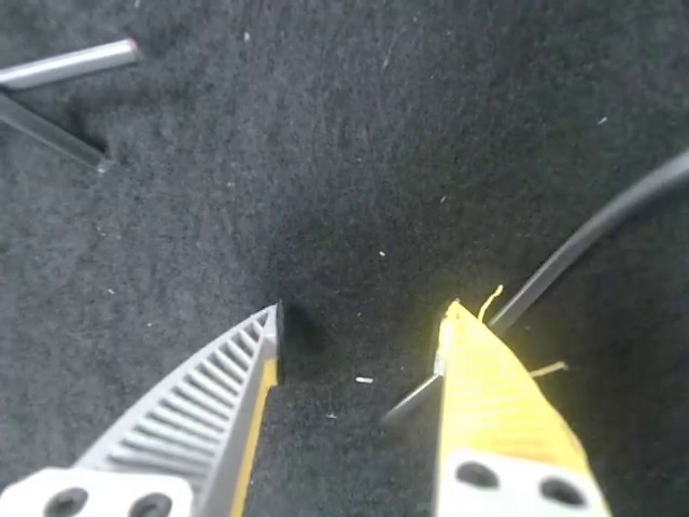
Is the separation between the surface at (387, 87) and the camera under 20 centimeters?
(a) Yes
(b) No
(a) Yes
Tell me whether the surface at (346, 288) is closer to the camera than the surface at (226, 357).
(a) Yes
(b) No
(b) No
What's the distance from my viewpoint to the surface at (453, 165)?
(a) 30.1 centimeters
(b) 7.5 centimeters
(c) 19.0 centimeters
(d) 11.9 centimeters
(d) 11.9 centimeters
